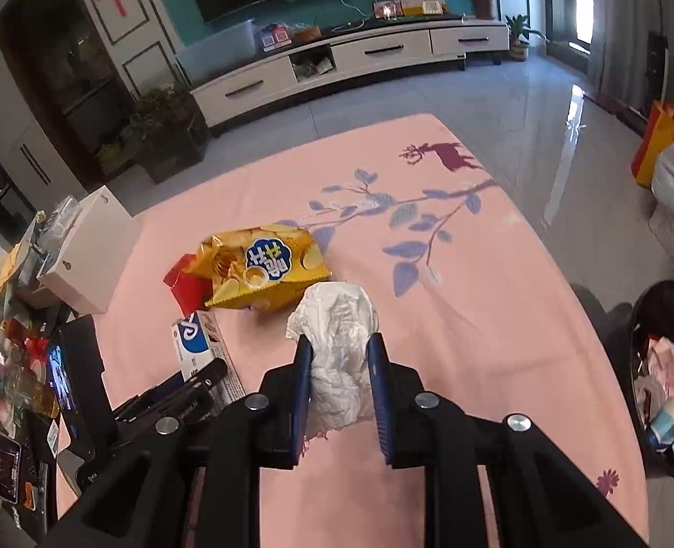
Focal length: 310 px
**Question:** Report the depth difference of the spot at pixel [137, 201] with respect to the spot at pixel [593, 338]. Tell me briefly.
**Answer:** By about 53.8 in.

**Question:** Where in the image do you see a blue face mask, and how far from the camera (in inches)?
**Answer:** I don't see any blue face mask in this image.

